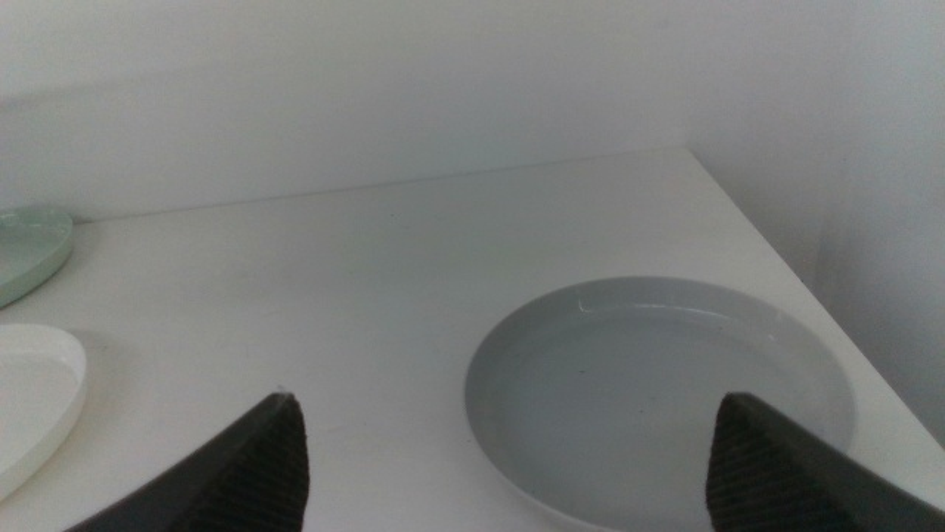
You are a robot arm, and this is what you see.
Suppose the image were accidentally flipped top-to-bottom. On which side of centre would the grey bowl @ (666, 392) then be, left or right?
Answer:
right
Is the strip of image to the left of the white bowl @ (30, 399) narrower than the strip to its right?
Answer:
yes
